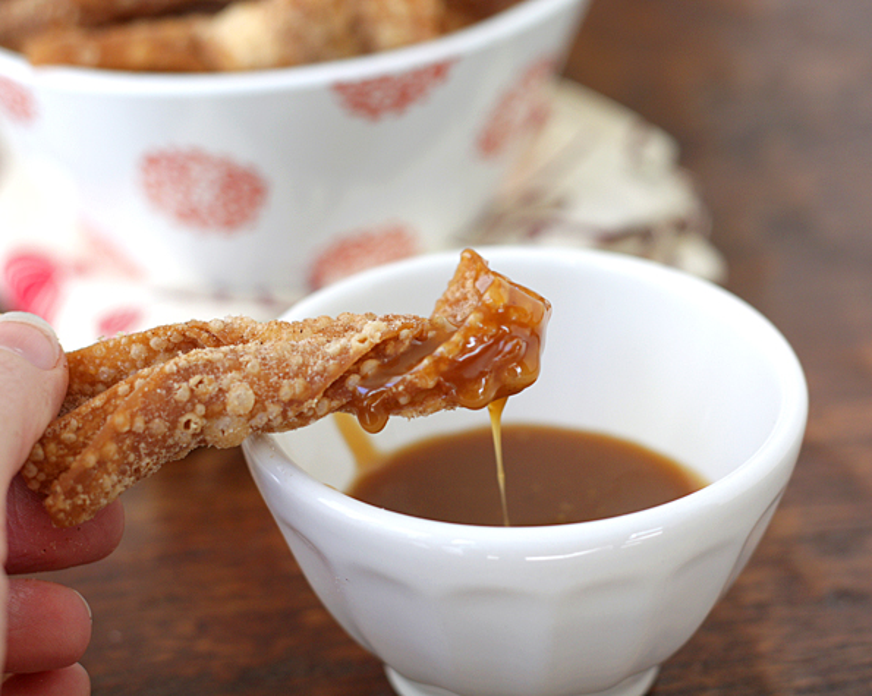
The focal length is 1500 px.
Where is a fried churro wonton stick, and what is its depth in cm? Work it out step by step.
Pixel: (277, 383)
Edges: (31, 453), (545, 317)
Apparent size = sqrt((545 - 31)**2 + (453 - 317)**2) = 532 px
True size ~ 9.5 cm
Depth = focal length * true size / apparent size = 1500 * 9.5 / 532 = 26.8 cm
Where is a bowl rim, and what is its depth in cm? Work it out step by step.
Pixel: (603, 528)
Edges: (246, 444), (805, 400)
Apparent size = sqrt((805 - 246)**2 + (444 - 400)**2) = 561 px
True size ~ 9.9 cm
Depth = focal length * true size / apparent size = 1500 * 9.9 / 561 = 26.5 cm
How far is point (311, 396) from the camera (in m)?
0.266
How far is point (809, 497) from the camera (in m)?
0.353
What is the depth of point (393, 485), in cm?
31.3
